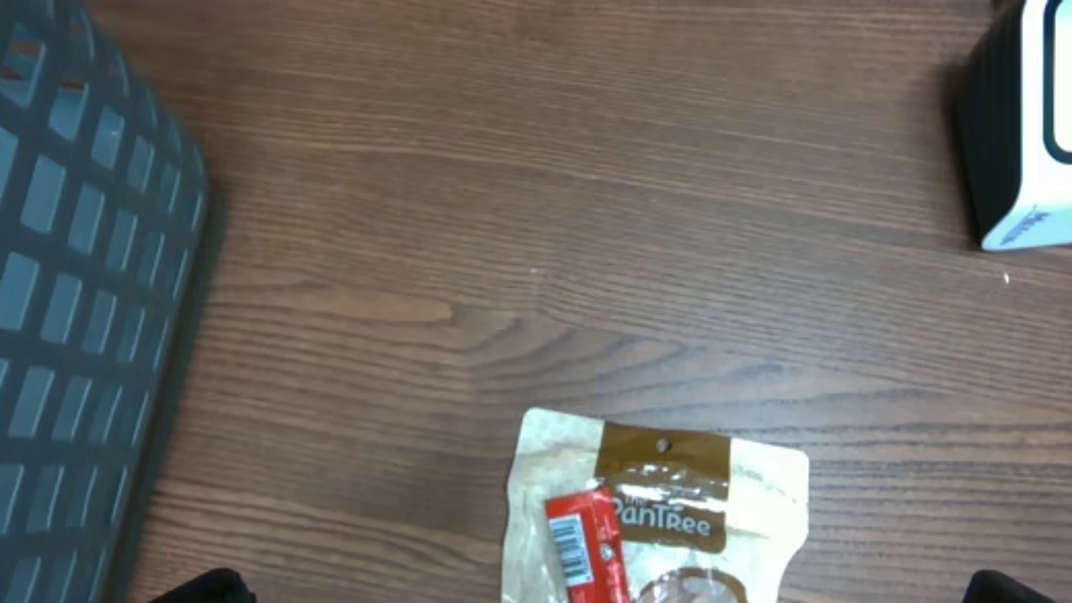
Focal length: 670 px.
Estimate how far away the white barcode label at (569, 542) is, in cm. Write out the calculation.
Real size: about 3.2 cm
Edge pixels: (564, 518), (580, 584)
Size in pixels = sqrt((580 - 564)^2 + (584 - 518)^2) = 68 px
Distance = focal length * real size / size in pixels = 670 * 3.2 / 68 = 31.5 cm
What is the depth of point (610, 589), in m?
0.320
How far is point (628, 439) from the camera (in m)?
0.361
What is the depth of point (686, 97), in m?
0.403
